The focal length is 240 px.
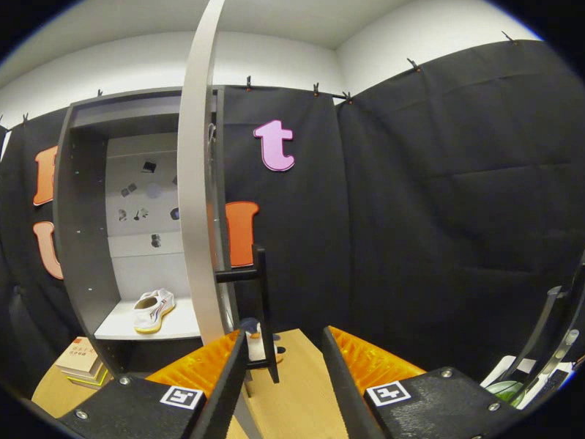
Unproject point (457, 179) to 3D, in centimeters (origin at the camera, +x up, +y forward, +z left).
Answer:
(17.6, 72.6, -61.2)

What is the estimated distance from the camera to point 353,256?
51.22 inches

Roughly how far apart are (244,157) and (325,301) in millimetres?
960

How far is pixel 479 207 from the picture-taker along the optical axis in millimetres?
652

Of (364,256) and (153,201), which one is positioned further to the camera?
(364,256)

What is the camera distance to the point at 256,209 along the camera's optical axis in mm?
1169

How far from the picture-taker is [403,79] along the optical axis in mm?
856

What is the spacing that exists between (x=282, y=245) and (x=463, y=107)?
3.570ft

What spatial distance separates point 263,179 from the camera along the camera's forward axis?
1.170 meters

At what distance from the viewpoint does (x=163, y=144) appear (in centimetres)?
68.9

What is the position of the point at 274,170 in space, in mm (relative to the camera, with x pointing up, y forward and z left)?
(284, 1185, 87)

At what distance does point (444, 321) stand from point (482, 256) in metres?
0.344

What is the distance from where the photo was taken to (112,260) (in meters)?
0.602

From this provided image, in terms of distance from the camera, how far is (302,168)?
1225 millimetres

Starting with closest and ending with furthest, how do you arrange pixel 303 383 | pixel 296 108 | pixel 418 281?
pixel 303 383
pixel 418 281
pixel 296 108

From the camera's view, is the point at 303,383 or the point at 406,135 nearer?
the point at 303,383

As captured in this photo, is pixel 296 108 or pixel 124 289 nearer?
pixel 124 289

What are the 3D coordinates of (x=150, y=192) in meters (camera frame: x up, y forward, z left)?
(0.106, 0.670, 0.453)

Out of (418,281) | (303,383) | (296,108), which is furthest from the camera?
(296,108)

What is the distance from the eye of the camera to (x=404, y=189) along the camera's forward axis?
97.3 cm

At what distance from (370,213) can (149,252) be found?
39.45 inches

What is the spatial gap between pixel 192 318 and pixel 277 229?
0.722 metres

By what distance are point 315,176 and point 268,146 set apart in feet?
0.984
